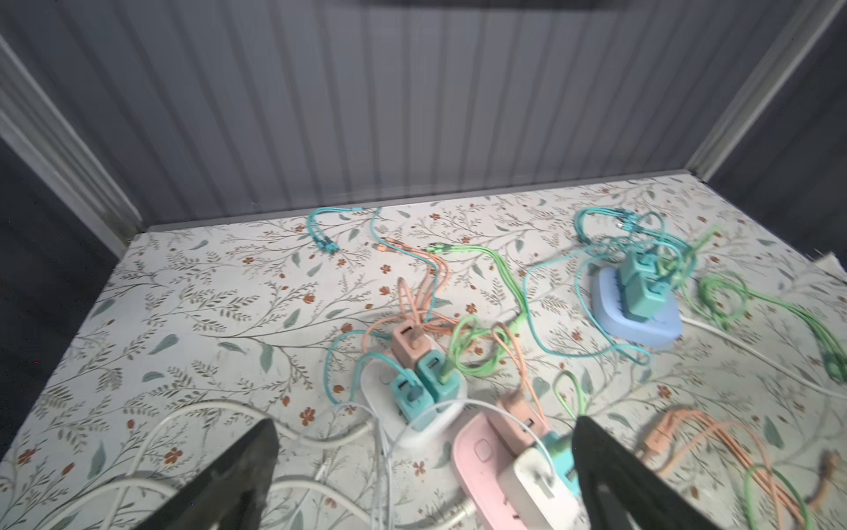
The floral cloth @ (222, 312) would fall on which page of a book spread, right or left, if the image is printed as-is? Left
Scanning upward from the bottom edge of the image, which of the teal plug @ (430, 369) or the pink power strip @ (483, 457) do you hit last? The teal plug
